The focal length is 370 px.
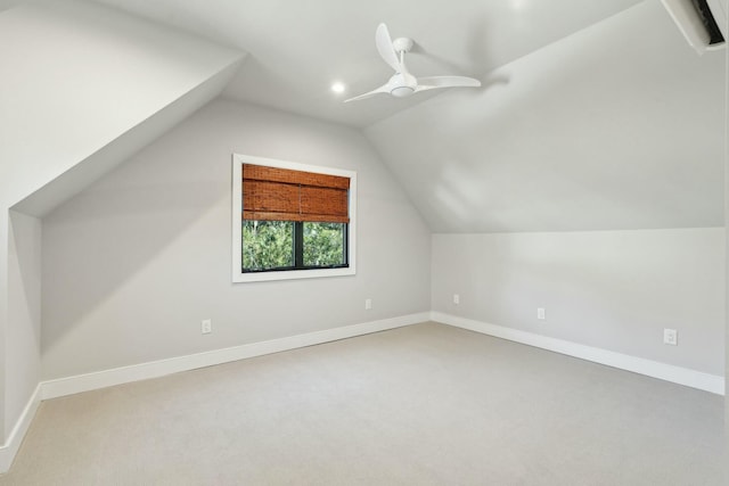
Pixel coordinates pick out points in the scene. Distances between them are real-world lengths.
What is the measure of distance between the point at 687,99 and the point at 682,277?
1512 mm

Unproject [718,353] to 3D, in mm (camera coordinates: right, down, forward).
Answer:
(2771, 866, 2873)

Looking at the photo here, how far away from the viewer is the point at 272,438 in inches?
85.5

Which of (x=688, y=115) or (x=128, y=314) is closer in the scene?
(x=688, y=115)

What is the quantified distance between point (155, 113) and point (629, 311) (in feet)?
13.6

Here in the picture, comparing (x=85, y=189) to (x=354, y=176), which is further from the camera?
(x=354, y=176)

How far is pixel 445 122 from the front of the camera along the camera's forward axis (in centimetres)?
373

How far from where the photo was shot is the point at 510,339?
431 cm

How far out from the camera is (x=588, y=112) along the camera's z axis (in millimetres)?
2795

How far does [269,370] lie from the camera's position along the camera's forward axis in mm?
3297

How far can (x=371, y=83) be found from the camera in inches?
127

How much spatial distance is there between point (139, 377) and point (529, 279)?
3990 millimetres

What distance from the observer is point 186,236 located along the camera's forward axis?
11.0 feet

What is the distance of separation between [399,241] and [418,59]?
2.55 m

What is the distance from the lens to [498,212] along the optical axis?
4250mm

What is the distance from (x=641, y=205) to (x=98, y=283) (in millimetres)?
4555

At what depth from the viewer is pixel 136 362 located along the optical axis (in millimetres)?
3066

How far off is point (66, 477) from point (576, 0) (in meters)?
3.75

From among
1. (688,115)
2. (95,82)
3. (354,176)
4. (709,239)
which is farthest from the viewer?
(354,176)

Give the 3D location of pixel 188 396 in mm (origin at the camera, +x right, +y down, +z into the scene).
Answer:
(-1318, 1151, 2746)

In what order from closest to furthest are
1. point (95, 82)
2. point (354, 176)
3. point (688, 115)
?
point (95, 82)
point (688, 115)
point (354, 176)

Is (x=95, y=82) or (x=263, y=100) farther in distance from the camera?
(x=263, y=100)

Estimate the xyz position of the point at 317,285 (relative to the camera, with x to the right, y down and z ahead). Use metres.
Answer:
(-0.54, 0.48, 4.19)
